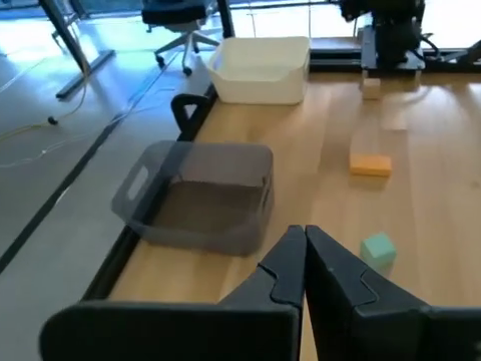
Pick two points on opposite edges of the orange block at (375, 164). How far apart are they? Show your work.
Physical size ≈ 6.2 cm
Opposite edges: (349, 164), (390, 165)
Apparent size = √((390 − 349)² + (165 − 164)²) = 41 px
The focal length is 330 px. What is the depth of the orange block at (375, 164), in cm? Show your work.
Distance = focal length × physical size / apparent size = 330 × 6.2 / 41 = 49.9 cm
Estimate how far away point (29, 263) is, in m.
1.603
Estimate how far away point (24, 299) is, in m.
1.463
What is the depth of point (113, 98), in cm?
266.1
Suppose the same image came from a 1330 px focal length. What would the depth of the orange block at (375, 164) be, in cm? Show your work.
Distance = focal length × physical size / apparent size = 1330 × 6.2 / 41 = 201.1 cm
